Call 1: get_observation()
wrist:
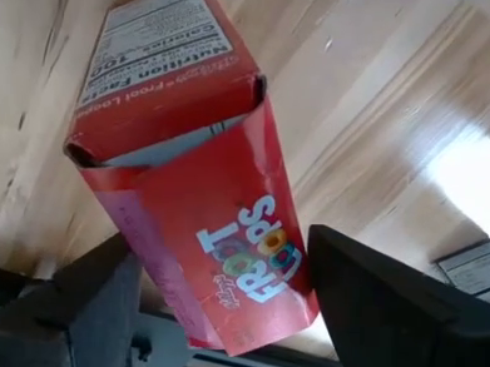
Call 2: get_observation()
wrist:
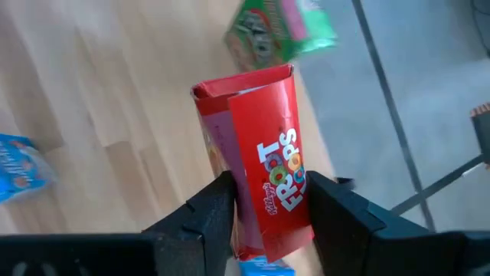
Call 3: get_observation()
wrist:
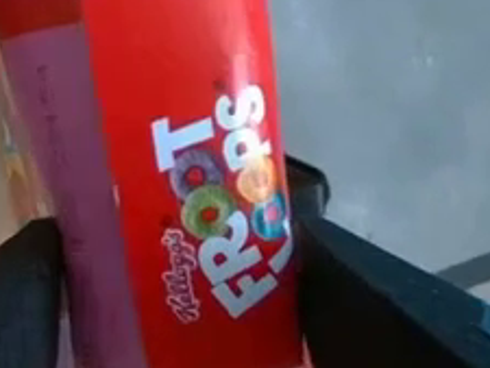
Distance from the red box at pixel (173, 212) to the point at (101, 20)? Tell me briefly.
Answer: Somewhere around 2.6cm.
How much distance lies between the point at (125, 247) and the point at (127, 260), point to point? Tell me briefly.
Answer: Somewhere around 0.2cm.
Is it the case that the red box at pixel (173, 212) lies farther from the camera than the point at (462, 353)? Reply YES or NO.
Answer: YES
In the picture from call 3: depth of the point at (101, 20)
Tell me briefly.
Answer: 8.1cm or so.
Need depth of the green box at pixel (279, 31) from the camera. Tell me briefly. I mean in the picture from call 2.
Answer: Roughly 19.7cm.
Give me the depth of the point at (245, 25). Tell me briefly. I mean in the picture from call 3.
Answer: Depth: 9.0cm.
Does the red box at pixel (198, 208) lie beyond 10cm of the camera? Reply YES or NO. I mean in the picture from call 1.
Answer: NO
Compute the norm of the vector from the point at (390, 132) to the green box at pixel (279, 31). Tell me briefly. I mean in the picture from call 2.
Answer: About 180.6cm, straight-line.
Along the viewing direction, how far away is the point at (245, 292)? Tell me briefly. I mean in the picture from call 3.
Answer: It's roughly 9.8cm from the lens.
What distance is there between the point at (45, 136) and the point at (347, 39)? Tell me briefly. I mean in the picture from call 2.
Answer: Best guess: 174.7cm.
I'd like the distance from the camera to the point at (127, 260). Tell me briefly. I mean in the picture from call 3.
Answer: Estimated at 9.1cm.
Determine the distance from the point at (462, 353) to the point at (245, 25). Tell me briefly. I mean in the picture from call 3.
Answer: ~4.5cm
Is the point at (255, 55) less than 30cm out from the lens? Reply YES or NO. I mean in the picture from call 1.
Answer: YES
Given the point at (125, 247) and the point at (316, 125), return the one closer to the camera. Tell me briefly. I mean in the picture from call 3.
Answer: It looks like the point at (125, 247) is nearer.
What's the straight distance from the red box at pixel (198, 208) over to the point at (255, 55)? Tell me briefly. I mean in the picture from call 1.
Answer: The distance is about 13.3cm.
